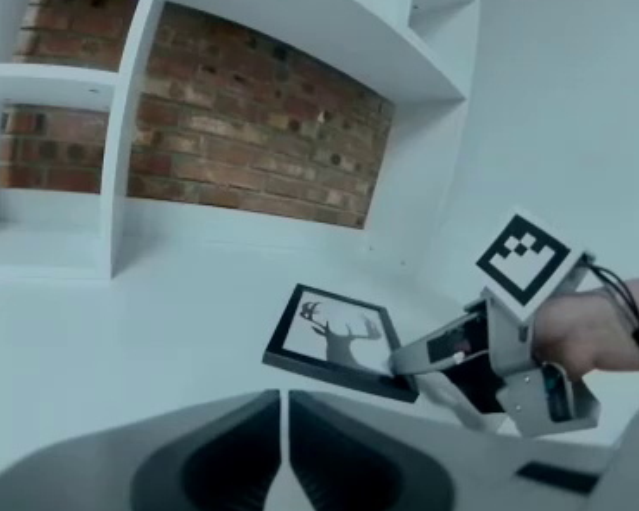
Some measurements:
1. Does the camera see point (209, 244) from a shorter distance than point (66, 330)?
no
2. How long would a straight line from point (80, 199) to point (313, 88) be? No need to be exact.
65 cm
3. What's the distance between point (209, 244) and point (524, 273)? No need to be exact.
53 cm
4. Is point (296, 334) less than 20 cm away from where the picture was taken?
no
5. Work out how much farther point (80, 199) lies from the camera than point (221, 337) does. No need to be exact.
13 cm
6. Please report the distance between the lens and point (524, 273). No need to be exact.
16 cm
